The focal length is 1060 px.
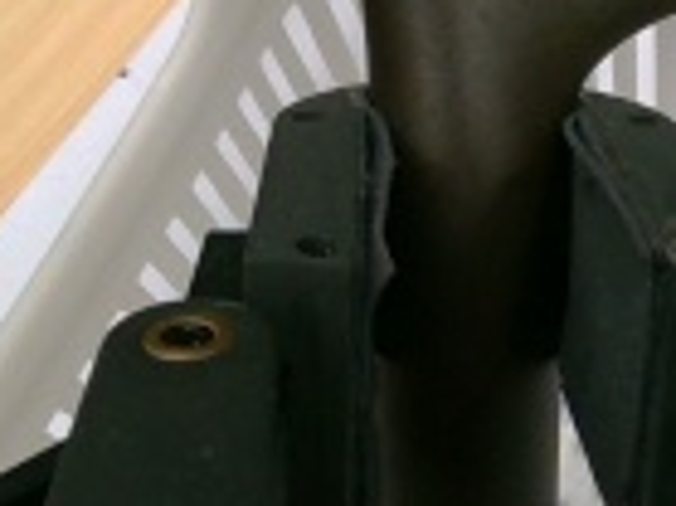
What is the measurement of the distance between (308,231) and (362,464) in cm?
2.0

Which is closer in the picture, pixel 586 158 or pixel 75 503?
pixel 75 503

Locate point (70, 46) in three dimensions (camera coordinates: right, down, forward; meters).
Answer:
(-0.072, -0.056, 0.286)

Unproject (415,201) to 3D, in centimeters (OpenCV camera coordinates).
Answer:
(0.7, -0.5, 10.0)

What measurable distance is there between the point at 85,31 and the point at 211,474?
0.243 m

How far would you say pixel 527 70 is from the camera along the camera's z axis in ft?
0.316

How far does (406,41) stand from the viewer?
0.098 m

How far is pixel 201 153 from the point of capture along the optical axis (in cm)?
13.0

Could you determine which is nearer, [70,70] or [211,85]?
[211,85]

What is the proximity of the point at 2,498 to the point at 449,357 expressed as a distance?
4.3 cm

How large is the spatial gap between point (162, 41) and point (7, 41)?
6.6 cm

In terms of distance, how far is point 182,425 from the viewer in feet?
0.221

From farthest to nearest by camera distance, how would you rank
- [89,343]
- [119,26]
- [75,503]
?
[119,26]
[89,343]
[75,503]

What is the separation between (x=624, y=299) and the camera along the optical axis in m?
0.083

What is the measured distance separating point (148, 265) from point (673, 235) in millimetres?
67

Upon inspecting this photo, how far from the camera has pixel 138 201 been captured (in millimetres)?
124

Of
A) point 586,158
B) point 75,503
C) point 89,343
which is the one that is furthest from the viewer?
point 89,343

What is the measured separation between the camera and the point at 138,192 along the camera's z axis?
124mm

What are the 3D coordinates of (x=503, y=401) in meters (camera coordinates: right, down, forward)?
(0.016, 0.014, 0.102)

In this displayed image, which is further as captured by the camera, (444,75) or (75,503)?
(444,75)

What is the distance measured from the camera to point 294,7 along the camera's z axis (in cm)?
14.1

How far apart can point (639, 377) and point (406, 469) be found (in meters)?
0.030

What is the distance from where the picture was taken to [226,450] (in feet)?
0.213
